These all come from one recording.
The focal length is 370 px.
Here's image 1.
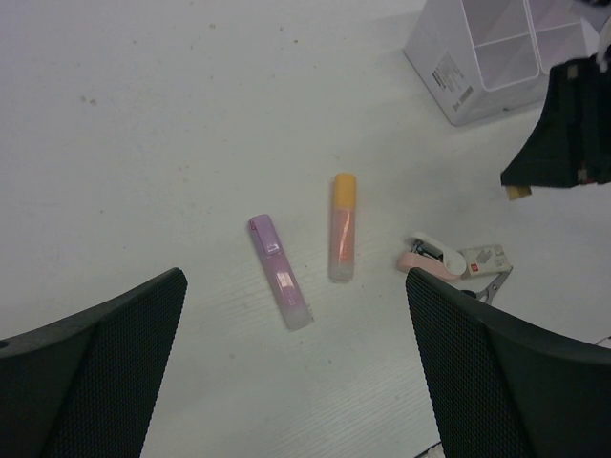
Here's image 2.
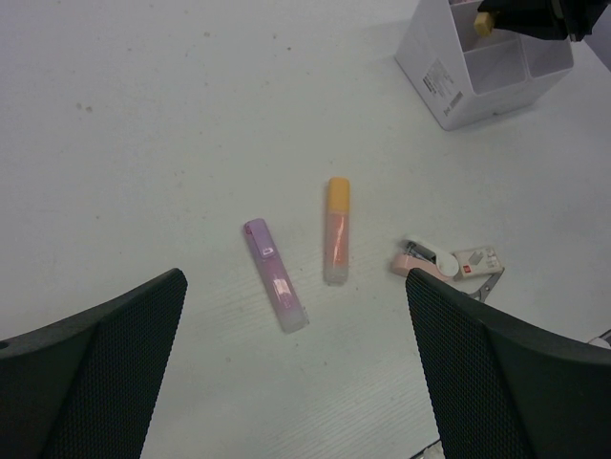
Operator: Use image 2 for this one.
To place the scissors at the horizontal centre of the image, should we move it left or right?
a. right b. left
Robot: b.
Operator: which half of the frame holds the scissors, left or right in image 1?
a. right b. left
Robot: a.
